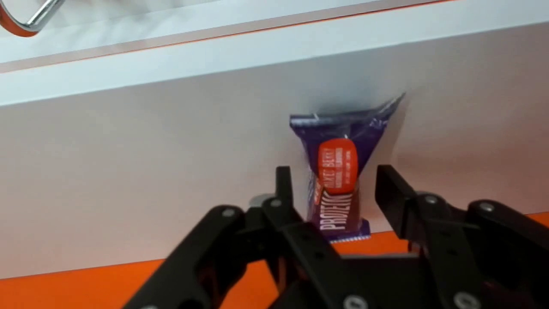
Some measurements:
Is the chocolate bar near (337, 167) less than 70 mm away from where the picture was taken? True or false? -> false
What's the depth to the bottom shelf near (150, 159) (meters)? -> 0.172 m
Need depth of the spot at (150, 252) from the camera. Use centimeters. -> 26.4 cm
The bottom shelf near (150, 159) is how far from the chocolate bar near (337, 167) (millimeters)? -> 101 mm
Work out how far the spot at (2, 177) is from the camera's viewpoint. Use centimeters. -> 17.5 cm
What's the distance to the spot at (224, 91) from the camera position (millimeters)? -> 140 mm
